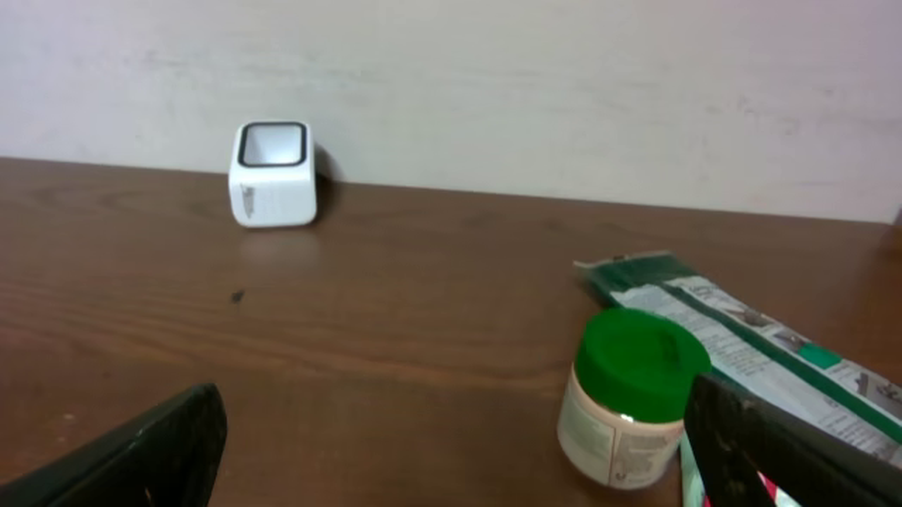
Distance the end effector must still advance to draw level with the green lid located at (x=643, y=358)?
about 119 mm
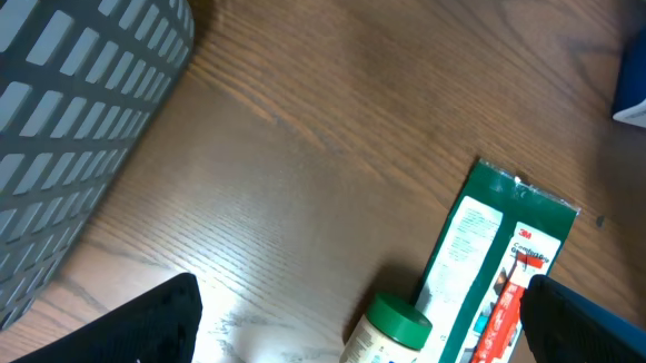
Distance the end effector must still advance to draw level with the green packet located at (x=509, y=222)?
about 271 mm
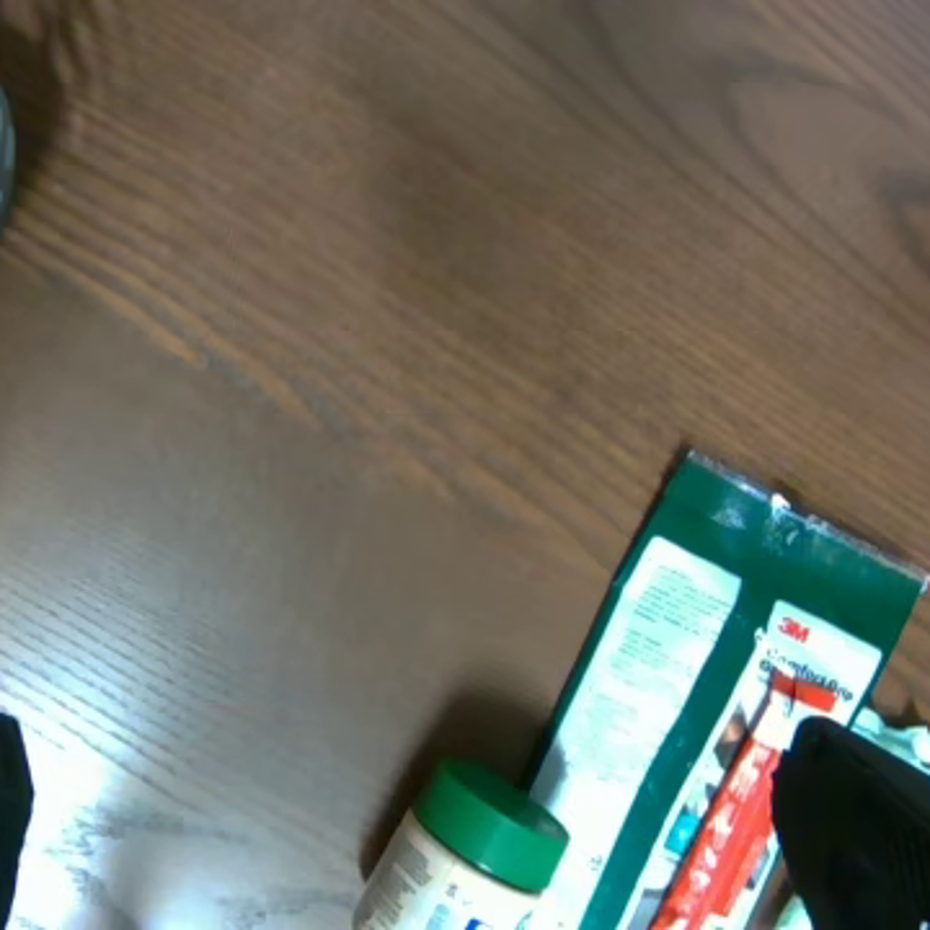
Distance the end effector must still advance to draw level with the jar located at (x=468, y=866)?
about 162 mm
